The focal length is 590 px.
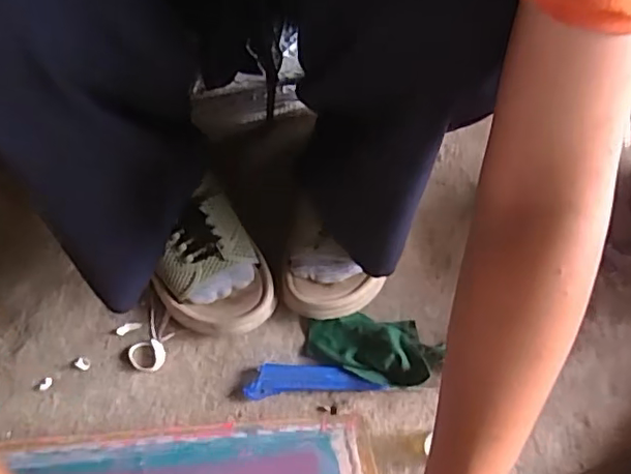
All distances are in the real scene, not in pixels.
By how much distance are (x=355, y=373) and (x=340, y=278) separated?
90 millimetres

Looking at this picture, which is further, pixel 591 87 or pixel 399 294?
pixel 399 294

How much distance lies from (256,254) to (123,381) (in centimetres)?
17.4

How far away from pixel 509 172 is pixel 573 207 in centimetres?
3.1

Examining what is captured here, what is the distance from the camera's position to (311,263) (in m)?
0.557

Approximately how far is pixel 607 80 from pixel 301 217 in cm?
36.4

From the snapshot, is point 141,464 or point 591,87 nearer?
point 591,87

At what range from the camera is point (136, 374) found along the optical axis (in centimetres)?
56.0

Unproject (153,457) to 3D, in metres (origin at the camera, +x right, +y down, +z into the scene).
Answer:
(-0.135, 0.185, 0.491)

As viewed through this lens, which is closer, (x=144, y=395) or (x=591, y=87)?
(x=591, y=87)

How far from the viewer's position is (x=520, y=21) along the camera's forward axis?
244 millimetres

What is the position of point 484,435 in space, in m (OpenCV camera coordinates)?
(0.083, 0.097, 0.287)

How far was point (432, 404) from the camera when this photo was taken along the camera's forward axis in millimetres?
554

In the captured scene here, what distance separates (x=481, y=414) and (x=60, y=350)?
1.412ft

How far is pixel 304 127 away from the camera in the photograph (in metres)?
0.662

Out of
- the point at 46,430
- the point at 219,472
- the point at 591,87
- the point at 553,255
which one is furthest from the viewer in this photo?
the point at 46,430

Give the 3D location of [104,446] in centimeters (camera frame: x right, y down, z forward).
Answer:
(-18.1, 18.1, 50.6)

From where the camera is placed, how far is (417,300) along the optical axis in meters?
0.594

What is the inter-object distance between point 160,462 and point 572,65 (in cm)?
42.8

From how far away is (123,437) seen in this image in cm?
51.5

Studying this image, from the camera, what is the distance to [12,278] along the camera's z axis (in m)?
0.590

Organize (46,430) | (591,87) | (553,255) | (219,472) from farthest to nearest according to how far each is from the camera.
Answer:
(46,430) > (219,472) > (553,255) > (591,87)

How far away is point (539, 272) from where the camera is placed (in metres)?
0.262
